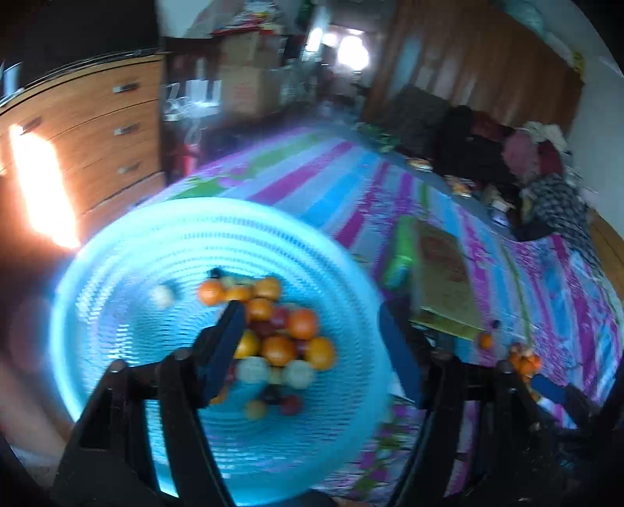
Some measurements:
point <415, 117> observed depth (inches) = 61.8
depth reading for point <219, 62> (inches) = 44.4
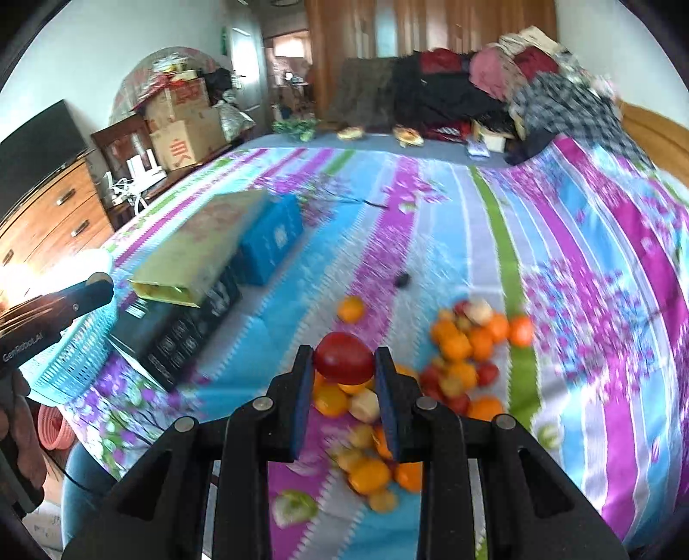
point <334, 222> observed depth (inches) = 20.7
depth reading for point <544, 400> (inches) = 9.0
